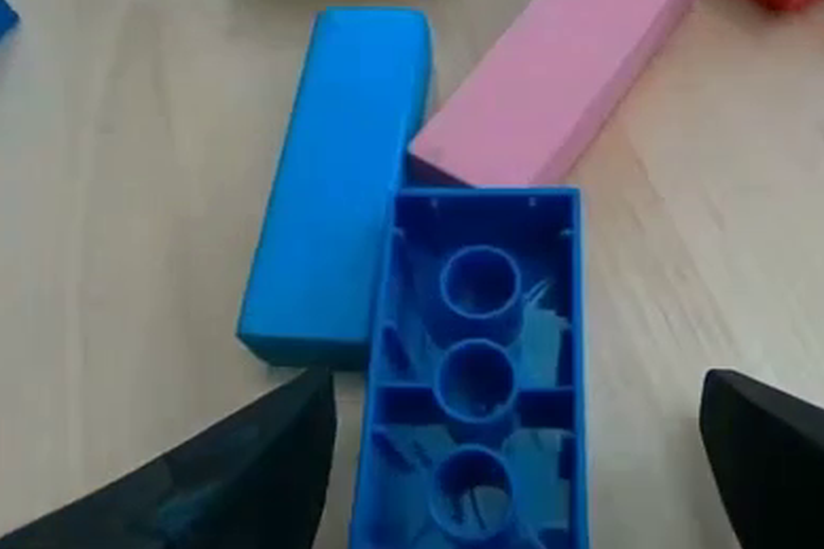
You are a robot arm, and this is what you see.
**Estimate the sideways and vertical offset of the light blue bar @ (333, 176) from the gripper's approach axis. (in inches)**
Left: 1.3 inches, up: 1.2 inches.

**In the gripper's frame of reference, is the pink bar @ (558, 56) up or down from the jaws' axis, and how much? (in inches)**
Up: 2.0 inches.

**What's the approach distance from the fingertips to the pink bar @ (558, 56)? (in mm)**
Approximately 46 millimetres.

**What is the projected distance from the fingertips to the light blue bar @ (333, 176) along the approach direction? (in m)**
Approximately 0.029 metres.

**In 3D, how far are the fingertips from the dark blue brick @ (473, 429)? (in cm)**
Approximately 1.5 centimetres.

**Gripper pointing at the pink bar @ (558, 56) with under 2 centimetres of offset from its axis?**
Nope.

